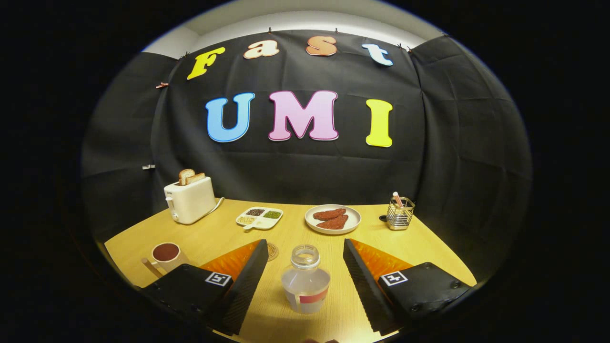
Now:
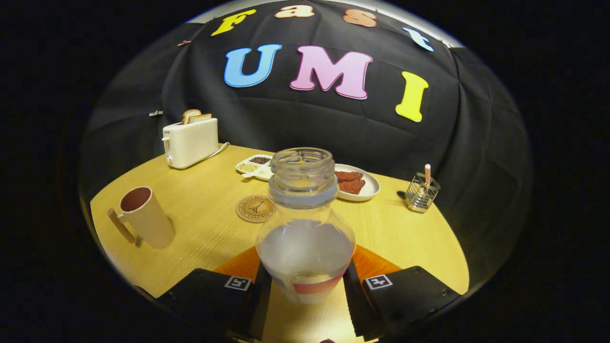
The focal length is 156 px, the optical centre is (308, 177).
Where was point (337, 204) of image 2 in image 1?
[325, 240]
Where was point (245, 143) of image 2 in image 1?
[239, 196]
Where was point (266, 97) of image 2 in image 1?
[249, 151]
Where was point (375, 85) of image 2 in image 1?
[343, 121]
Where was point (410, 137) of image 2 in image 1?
[385, 163]
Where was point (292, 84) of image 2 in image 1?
[271, 135]
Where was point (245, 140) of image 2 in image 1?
[238, 193]
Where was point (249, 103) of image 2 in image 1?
[235, 157]
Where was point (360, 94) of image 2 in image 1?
[332, 134]
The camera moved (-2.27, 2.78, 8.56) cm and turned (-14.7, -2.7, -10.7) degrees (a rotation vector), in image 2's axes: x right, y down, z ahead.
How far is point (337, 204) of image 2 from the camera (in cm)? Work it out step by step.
Match in image 1: (325, 240)
Lens distortion: too large to triangulate
Depth: about 35.8 cm
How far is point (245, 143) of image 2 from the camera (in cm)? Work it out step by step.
Match in image 1: (239, 196)
Lens distortion: too large to triangulate
Depth: about 72.4 cm
